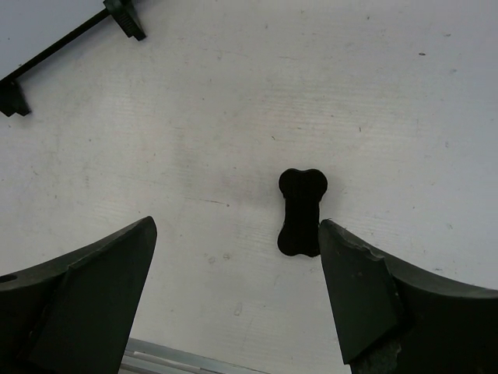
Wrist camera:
Question: How far would the fingers have to move in a straight line to touch the black bone-shaped eraser at pixel x=303, y=188? Answer in inches.
Answer: 4.4 in

